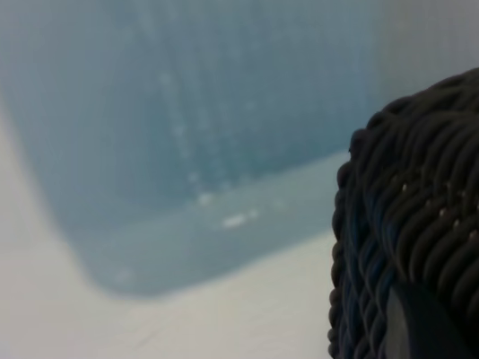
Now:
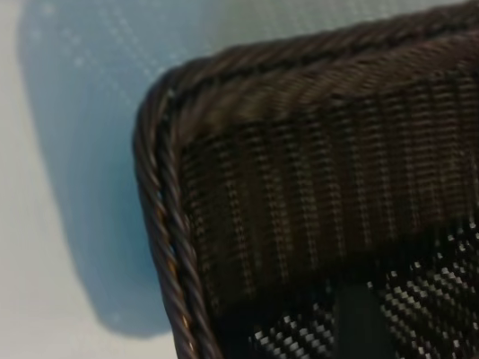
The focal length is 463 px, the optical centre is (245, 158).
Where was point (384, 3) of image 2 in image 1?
out of view
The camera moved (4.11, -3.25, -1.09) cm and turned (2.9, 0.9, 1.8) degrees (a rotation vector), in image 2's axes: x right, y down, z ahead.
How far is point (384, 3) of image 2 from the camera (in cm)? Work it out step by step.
Same point in image 1: out of view, so can't triangulate
Depth ≈ 31.0 cm
